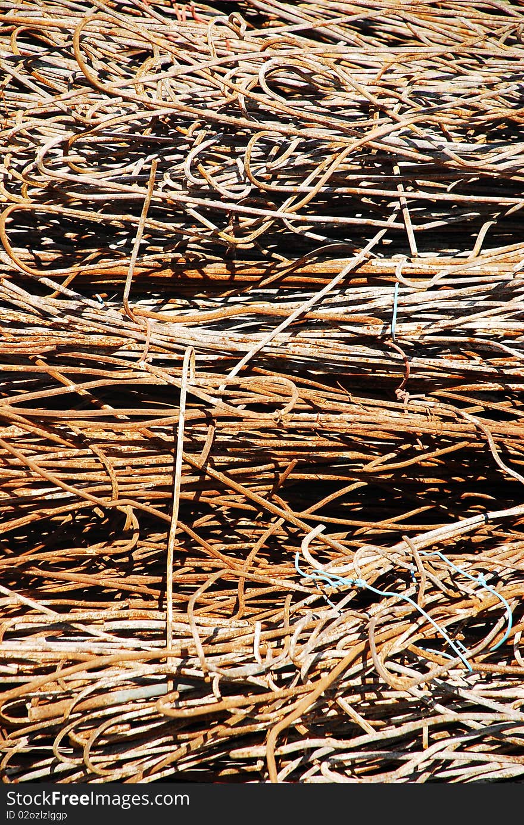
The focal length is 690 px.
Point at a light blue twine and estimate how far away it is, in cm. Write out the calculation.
Position in the image: (410, 601)
Opposite edges: (295, 565), (511, 625)
Size in pixels = sqrt((511 - 295)^2 + (625 - 565)^2) = 224 px
Real size: about 25.7 cm
Depth = focal length * real size / size in pixels = 690 * 25.7 / 224 = 79.2 cm
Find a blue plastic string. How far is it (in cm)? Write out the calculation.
Position in the image: (382, 592)
Opposite edges: (296, 556), (466, 650)
Size in pixels = sqrt((466 - 296)^2 + (650 - 556)^2) = 194 px
Real size: about 22.2 cm
Depth = focal length * real size / size in pixels = 690 * 22.2 / 194 = 79.0 cm
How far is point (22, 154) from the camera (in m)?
0.88
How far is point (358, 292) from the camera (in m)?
0.84
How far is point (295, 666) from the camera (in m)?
0.78
